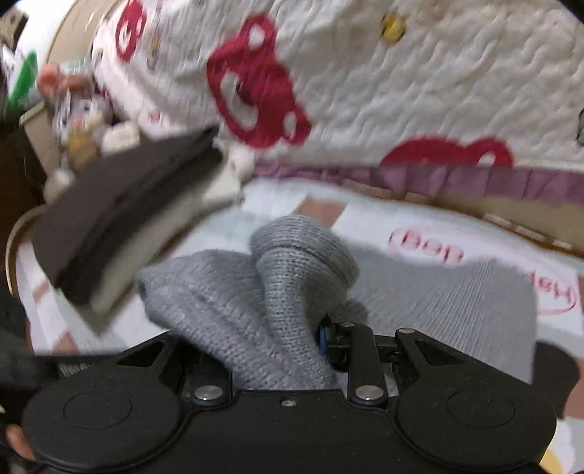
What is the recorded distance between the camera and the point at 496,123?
0.734ft

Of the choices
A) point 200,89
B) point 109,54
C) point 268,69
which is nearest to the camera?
point 268,69

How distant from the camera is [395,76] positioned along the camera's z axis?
0.27 metres

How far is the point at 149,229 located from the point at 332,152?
0.977 feet

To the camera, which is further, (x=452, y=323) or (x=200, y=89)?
(x=200, y=89)

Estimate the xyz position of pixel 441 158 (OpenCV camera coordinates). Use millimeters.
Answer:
(205, -126, 304)

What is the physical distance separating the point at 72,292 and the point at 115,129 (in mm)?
519

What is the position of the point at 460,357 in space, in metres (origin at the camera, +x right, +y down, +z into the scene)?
(0.054, 0.032, 0.067)

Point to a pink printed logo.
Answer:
(431, 248)

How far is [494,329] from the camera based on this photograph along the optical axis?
19.7 centimetres

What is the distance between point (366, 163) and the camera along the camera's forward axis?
382 mm

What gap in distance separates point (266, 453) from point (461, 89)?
1.187 ft

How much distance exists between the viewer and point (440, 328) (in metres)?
0.22

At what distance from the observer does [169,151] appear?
1.222 feet

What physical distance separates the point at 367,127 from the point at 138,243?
35.7cm

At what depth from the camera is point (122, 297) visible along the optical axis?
1.122 ft

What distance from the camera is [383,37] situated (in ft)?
0.78

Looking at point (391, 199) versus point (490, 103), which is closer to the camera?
point (490, 103)
